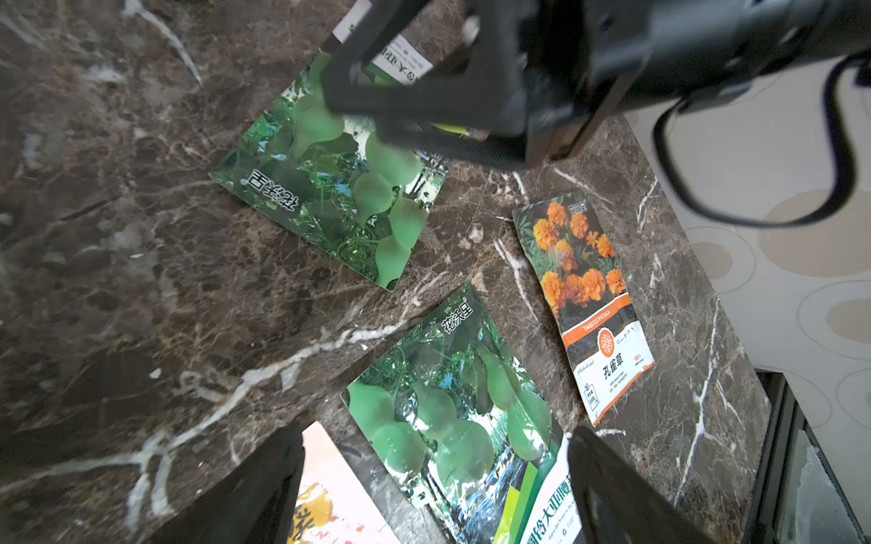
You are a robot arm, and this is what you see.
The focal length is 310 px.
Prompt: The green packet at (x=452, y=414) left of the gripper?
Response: No.

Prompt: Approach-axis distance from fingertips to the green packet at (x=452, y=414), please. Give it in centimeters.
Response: 7.0

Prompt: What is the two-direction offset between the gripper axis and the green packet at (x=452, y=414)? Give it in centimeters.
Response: right 1.3; down 7.2

